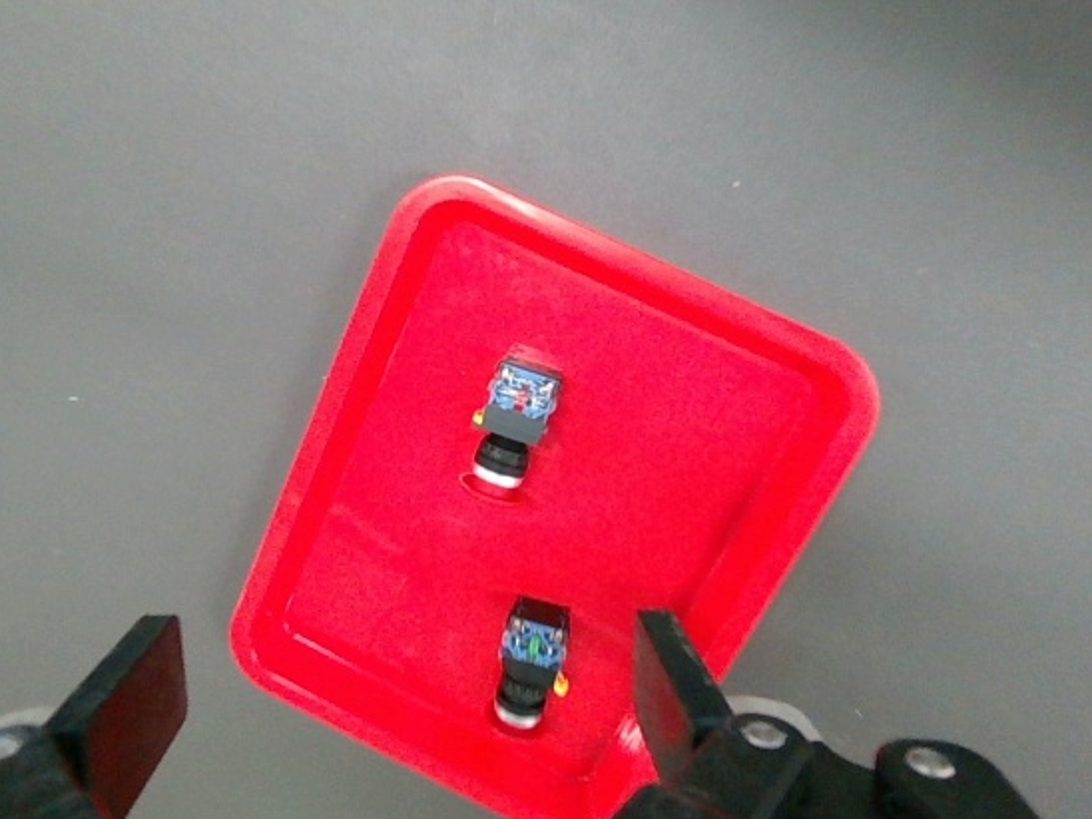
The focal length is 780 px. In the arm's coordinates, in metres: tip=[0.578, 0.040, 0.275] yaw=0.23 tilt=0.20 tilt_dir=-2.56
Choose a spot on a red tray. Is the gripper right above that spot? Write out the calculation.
Red tray: at (708, 431)
Going straight down, the gripper lands at: (532, 412)
Error right in the image ≈ 0.094 m
Error up in the image ≈ -0.014 m
Image right, in the arm's axes = (cos(yaw), sin(yaw)) = (cos(0.23), sin(0.23)) = (0.974, 0.228)
Image up, in the arm's axes = (-sin(yaw), cos(yaw)) = (-0.228, 0.974)
Move = error right * image right + error up * image up = 0.094 * (0.974, 0.228) + (-0.014) * (-0.228, 0.974) = (0.095, 0.008) m
Target = tip + move = (0.578, 0.040) + (0.095, 0.008) = (0.673, 0.048) m
Length of the move = sqrt(0.095^2 + 0.008^2) = 0.095 m
Lined up (within 0.02 m)? 0.095 >= 0.02, so no
